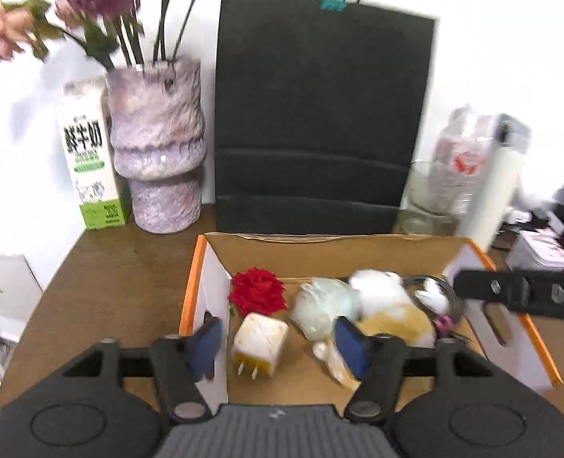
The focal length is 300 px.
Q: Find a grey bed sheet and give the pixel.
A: No grey bed sheet in view, so I can't say.
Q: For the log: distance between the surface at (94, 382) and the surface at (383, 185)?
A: approx 37.6 cm
